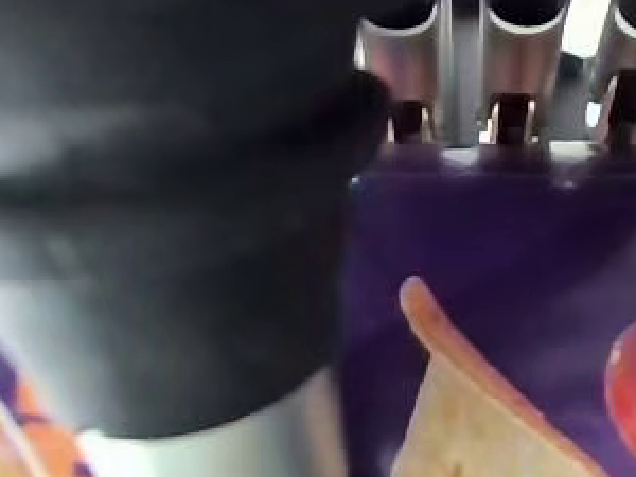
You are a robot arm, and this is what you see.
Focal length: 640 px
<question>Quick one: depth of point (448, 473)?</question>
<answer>3.4 in</answer>
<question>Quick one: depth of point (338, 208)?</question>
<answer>2.4 in</answer>
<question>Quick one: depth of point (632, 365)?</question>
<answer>3.2 in</answer>
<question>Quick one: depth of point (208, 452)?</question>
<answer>2.5 in</answer>
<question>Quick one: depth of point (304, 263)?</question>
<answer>2.4 in</answer>
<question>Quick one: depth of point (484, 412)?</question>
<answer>3.3 in</answer>
